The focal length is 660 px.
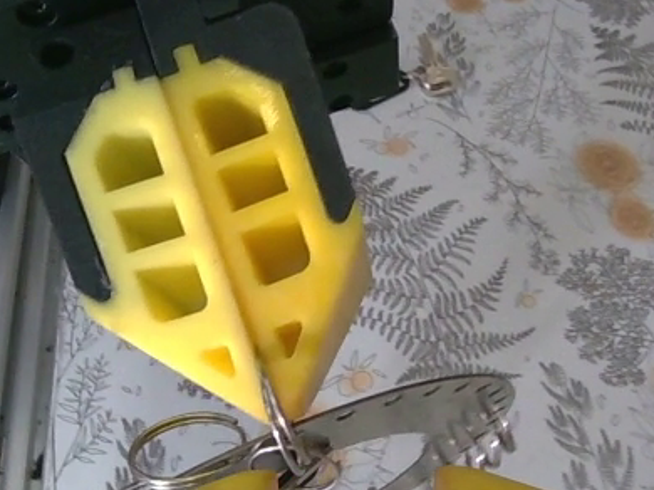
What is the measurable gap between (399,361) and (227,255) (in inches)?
8.75

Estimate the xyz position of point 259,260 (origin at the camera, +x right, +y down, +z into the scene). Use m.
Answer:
(-0.012, 0.003, 0.119)

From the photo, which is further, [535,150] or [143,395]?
[535,150]

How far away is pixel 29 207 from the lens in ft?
1.253

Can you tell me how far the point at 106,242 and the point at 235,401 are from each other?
3.5 cm

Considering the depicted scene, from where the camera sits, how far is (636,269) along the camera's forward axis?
0.354 metres

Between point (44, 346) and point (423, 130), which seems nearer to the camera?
point (44, 346)

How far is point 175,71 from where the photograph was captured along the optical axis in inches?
4.51

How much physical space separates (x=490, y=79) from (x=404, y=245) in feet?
0.500

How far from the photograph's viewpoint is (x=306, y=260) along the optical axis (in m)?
0.122

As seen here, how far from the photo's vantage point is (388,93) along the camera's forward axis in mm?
171

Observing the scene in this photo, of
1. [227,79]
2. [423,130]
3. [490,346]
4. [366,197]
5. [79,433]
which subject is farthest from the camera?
[423,130]

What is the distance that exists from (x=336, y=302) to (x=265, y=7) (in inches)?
2.08

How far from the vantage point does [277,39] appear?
0.375 feet

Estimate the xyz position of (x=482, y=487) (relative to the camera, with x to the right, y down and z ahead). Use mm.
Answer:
(19, 30, 81)

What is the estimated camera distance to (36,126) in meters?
0.116

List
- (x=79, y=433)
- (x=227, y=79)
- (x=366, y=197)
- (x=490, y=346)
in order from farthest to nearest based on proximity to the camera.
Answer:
(x=366, y=197) > (x=490, y=346) > (x=79, y=433) > (x=227, y=79)

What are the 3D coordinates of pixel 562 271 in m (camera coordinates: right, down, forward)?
(0.129, 0.014, 0.353)

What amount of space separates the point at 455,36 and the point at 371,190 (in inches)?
6.21

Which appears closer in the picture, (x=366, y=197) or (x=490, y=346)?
(x=490, y=346)

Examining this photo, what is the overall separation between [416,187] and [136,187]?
28.6cm

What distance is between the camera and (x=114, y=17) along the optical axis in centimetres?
12.1

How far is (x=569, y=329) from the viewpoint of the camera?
33.3 centimetres
